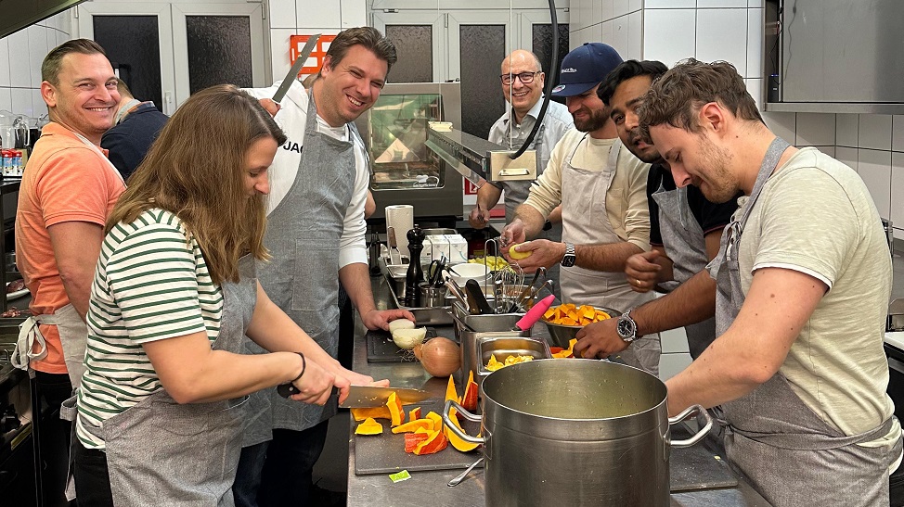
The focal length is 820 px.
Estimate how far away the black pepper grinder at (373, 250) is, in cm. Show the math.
Edges: (373, 230), (373, 276)
Physical span: about 22.8 cm
Span in the image = 276 - 230 = 46 px
Distance = focal length * physical span / span in the image = 820 * 22.8 / 46 = 406.4 cm
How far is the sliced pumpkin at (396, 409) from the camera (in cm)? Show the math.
Edges: (390, 394), (399, 425)
Physical span: about 7.1 cm
Span in the image = sqrt((399 - 390)^2 + (425 - 394)^2) = 32 px
Distance = focal length * physical span / span in the image = 820 * 7.1 / 32 = 181.9 cm
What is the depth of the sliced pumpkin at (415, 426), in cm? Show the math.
Edges: (392, 429), (434, 425)
Physical span: about 9.0 cm
Span in the image = sqrt((434 - 392)^2 + (429 - 425)^2) = 42 px
Distance = focal length * physical span / span in the image = 820 * 9.0 / 42 = 175.7 cm
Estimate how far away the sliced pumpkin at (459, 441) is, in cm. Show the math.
Edges: (451, 418), (476, 448)
Physical span: about 7.9 cm
Span in the image = sqrt((476 - 451)^2 + (448 - 418)^2) = 39 px
Distance = focal length * physical span / span in the image = 820 * 7.9 / 39 = 166.1 cm
